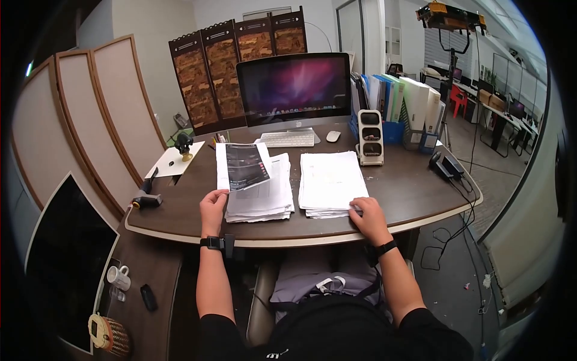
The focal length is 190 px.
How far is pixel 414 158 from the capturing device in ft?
2.52

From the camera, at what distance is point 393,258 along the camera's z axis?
0.39 metres

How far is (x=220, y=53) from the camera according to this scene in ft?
6.75

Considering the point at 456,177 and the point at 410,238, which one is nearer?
the point at 456,177

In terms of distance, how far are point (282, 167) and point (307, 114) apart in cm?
76.2

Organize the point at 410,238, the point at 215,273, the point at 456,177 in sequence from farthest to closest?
the point at 410,238
the point at 456,177
the point at 215,273

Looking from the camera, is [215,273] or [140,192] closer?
[215,273]

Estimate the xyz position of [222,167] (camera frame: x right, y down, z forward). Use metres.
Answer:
(-0.224, -0.027, 0.608)

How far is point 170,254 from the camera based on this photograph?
603 millimetres

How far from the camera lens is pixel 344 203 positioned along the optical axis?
0.57 m

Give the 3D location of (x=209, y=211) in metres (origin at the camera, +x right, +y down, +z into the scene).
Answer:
(-0.216, 0.102, 0.476)

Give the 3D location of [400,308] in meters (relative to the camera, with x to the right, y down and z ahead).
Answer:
(0.274, 0.326, 0.301)

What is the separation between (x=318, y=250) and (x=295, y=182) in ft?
1.06

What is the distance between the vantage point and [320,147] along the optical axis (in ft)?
2.83

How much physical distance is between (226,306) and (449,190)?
87.4 centimetres

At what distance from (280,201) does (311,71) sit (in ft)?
1.97

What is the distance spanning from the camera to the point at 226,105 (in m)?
2.56

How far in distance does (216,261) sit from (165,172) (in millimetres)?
711

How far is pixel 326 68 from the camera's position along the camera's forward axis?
30.56 inches

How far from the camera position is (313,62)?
29.31 inches

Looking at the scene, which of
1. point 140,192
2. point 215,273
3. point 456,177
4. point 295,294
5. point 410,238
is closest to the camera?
point 215,273

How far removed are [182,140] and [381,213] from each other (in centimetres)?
96.2
